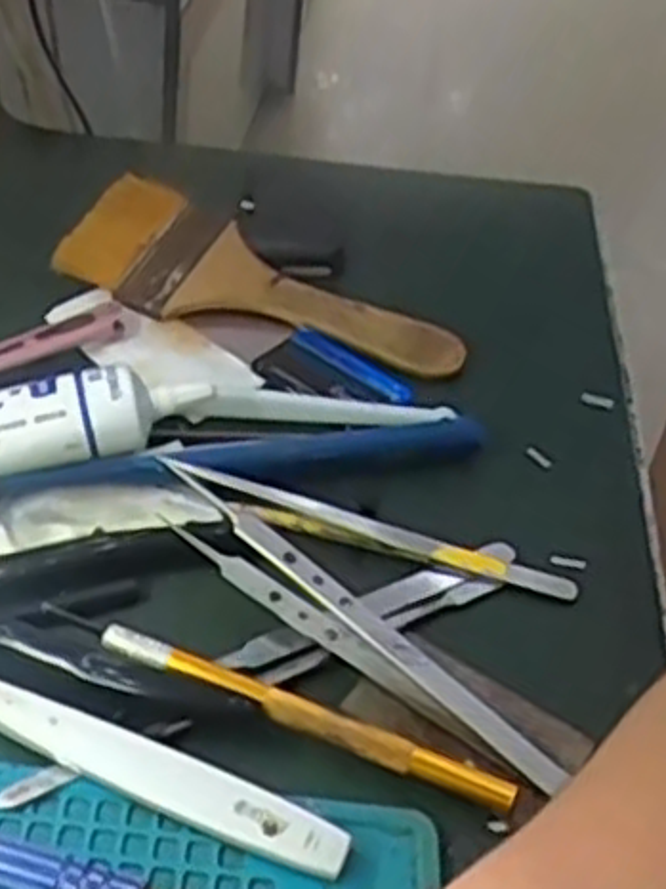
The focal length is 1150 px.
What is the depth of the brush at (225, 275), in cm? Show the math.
Edge pixels: (91, 207), (453, 375)
Physical span across the view ~ 15.8 cm
Span in the image = sqrt((453 - 91)**2 + (375 - 207)**2) = 399 px
Distance = focal length * physical span / span in the image = 1150 * 15.8 / 399 = 45.5 cm
